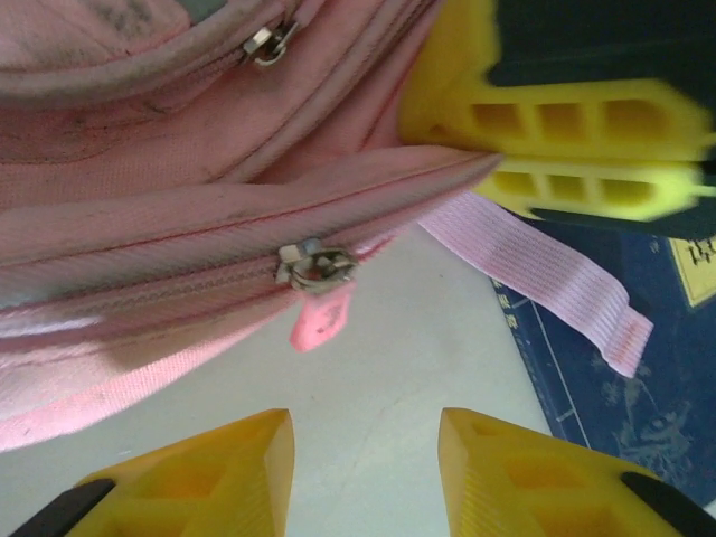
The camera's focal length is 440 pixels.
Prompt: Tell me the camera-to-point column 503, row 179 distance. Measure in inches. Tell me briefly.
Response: 4.0 inches.

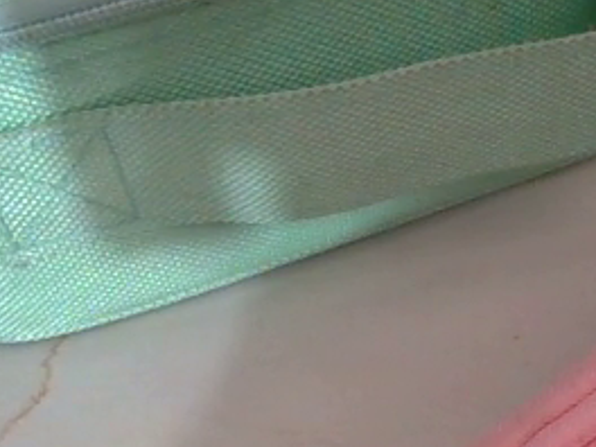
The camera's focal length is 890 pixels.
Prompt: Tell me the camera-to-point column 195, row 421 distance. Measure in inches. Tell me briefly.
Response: 7.6 inches.

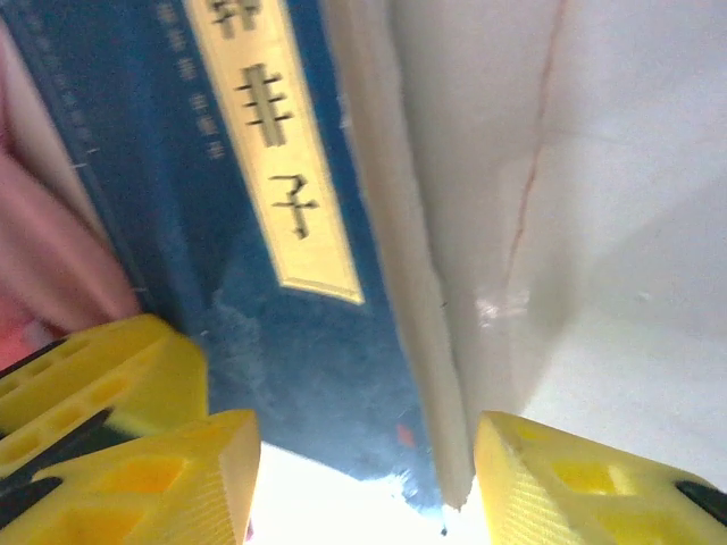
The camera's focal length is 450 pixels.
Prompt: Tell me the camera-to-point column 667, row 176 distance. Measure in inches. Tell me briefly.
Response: 3.0 inches.

